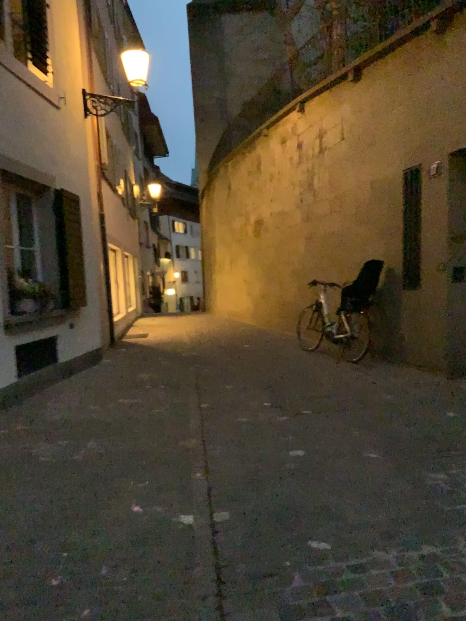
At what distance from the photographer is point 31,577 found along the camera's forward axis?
223 cm

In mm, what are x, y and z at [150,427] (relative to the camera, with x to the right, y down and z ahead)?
(-681, 1031, 4320)

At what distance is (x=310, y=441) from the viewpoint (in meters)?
3.84

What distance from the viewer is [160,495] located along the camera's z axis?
3076mm

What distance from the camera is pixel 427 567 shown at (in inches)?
86.3

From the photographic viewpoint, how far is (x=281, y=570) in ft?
7.40

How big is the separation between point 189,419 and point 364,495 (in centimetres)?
200

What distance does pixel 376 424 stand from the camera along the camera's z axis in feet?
13.5

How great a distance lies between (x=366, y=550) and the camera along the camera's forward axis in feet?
7.72

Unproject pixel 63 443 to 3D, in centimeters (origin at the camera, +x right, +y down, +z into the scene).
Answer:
(-127, 106, 389)

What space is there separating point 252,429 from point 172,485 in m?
1.18

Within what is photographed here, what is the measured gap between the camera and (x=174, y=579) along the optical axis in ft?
7.27

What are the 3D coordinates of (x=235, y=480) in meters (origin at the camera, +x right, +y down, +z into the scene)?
(0.02, 1.11, 3.25)

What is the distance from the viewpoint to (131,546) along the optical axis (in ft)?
8.23

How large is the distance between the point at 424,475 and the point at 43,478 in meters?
2.36
